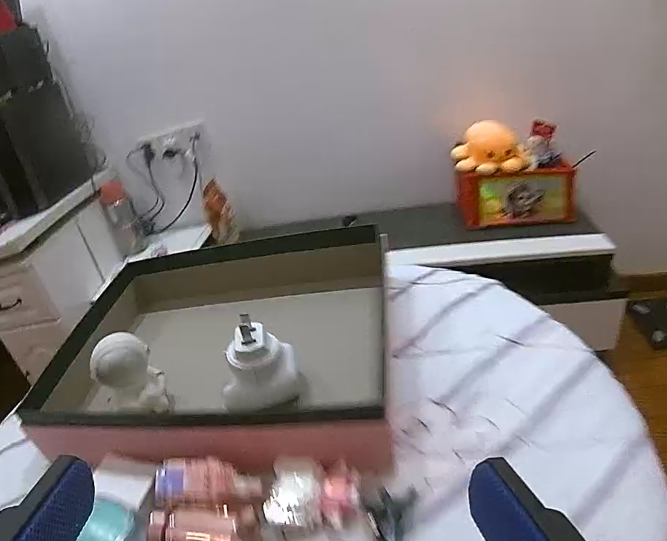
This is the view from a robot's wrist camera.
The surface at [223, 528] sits 0.192 m from the camera.
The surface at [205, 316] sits 0.443 m from the camera.
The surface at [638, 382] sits 1.095 m from the camera.
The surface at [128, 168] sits 1.385 m from the camera.
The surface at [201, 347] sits 0.395 m from the camera.
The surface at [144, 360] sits 0.316 m from the camera.
